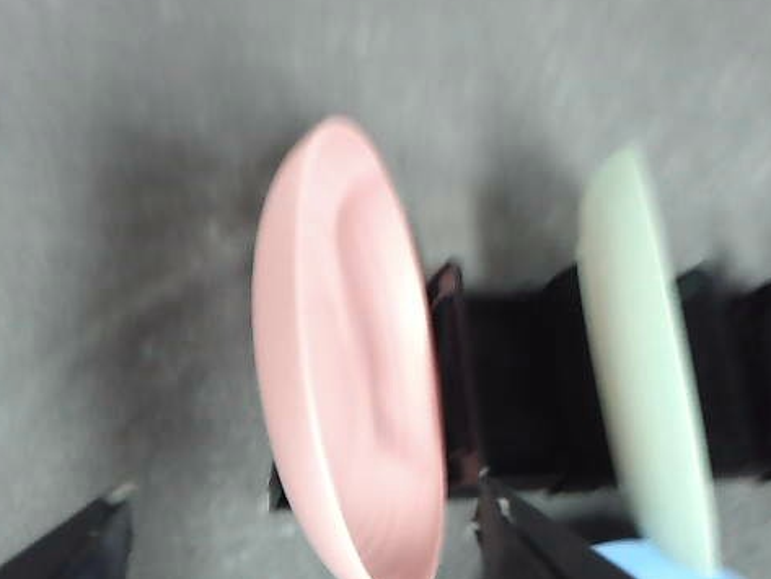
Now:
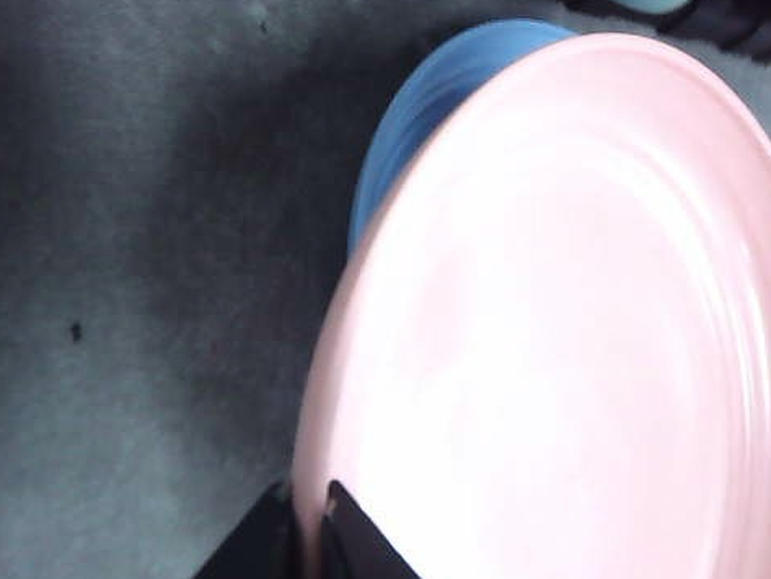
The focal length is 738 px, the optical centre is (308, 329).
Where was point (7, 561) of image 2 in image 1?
out of view
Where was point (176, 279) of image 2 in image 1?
out of view
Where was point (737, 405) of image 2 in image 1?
out of view
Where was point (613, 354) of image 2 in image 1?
out of view
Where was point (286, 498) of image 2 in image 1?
on the gripper
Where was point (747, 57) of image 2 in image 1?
out of view
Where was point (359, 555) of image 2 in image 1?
on the gripper
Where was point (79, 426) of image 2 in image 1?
out of view
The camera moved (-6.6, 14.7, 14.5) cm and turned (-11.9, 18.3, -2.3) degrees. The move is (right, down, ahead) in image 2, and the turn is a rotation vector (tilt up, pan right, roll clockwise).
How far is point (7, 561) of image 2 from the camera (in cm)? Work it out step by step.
In image 1: out of view, so can't triangulate
Estimated depth ≈ 20.3 cm
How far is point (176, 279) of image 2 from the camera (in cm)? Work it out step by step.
In image 1: out of view, so can't triangulate
Estimated depth ≈ 23.4 cm
